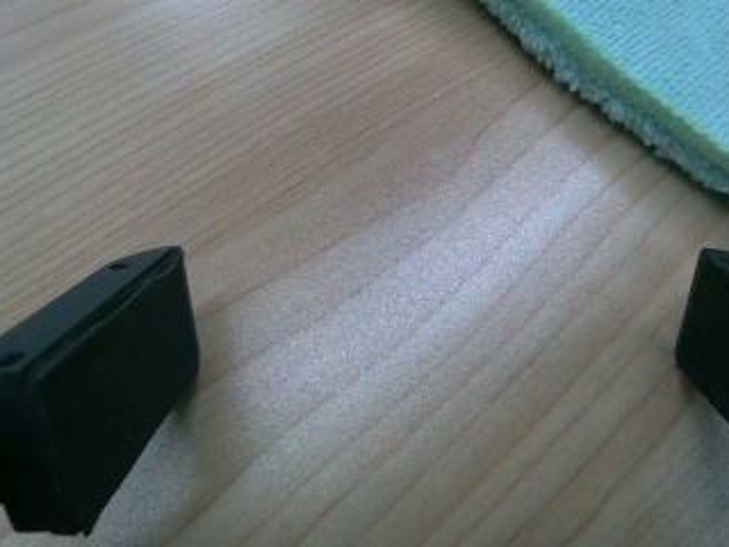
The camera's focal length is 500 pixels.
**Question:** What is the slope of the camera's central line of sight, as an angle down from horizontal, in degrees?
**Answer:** approx. 67°

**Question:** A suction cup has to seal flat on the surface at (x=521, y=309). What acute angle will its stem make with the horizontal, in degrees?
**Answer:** approx. 90°

